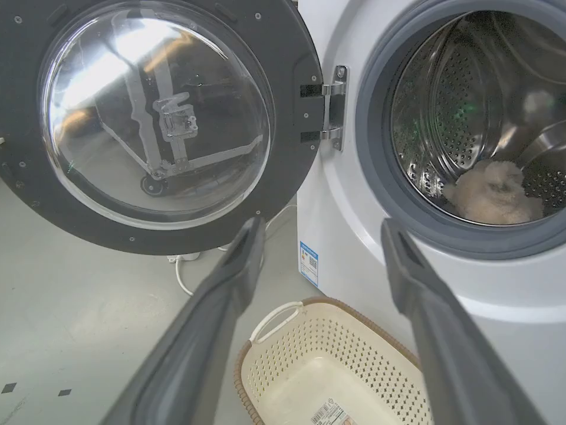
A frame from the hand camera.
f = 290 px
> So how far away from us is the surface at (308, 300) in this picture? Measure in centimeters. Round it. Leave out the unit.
55
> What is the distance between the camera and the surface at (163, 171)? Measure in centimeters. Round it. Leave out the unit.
40
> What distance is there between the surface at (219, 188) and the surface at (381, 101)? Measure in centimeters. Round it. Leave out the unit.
29
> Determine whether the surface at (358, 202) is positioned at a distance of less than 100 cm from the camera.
Yes.
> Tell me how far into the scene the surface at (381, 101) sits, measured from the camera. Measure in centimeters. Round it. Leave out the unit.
45
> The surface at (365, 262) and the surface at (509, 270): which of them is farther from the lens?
surface at (365, 262)
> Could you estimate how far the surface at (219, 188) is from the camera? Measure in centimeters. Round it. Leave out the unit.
42
